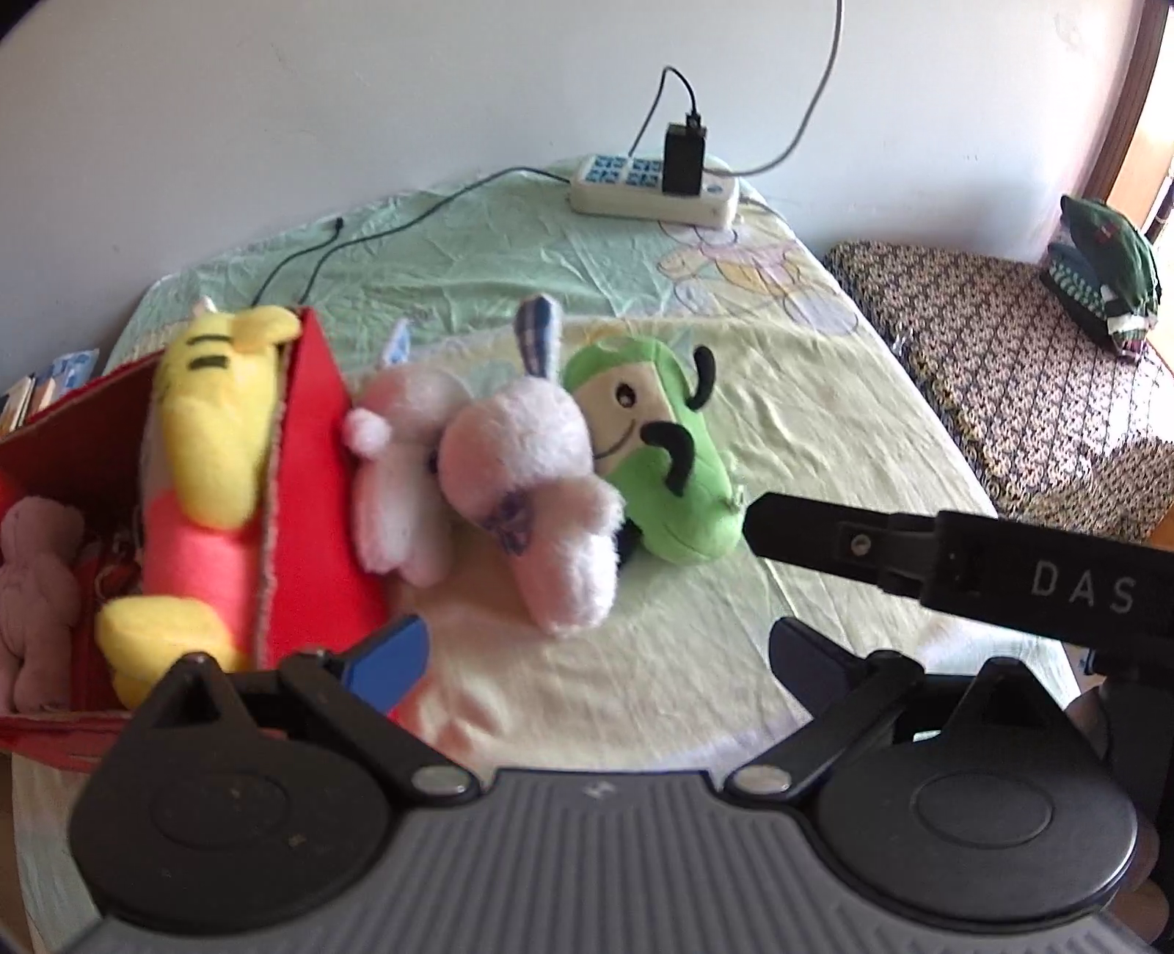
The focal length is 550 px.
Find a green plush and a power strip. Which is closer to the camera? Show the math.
Green plush: pixel (654, 448), depth ≈ 25.4 cm
Power strip: pixel (621, 187), depth ≈ 47.0 cm
Comparison: 25.4 < 47.0
Closer: green plush
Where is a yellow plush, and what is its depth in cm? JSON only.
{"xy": [213, 405], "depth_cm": 15.4}
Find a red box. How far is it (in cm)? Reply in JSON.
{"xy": [315, 558], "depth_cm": 19.0}
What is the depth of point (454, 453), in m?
0.24
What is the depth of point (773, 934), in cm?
3.6
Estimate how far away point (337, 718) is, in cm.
7.1
